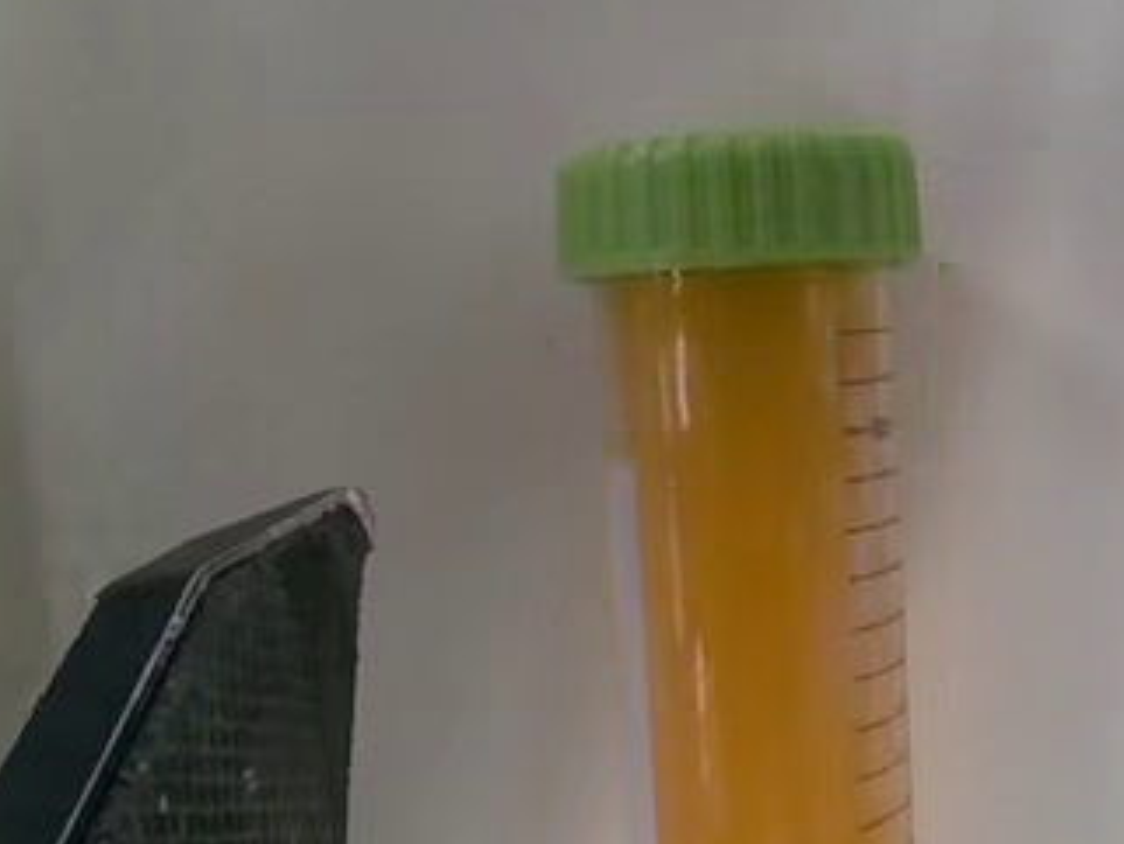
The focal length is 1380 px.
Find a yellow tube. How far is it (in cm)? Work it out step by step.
Location: (758, 393)
Edges: (647, 676), (905, 657)
Apparent size = √((905 − 647)² + (676 − 657)²) = 259 px
True size ≈ 2.6 cm
Distance = focal length × true size ÷ apparent size = 1380 × 2.6 ÷ 259 = 13.9 cm
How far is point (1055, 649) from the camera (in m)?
0.142
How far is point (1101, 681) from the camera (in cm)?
14.2
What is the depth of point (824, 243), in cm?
12.2
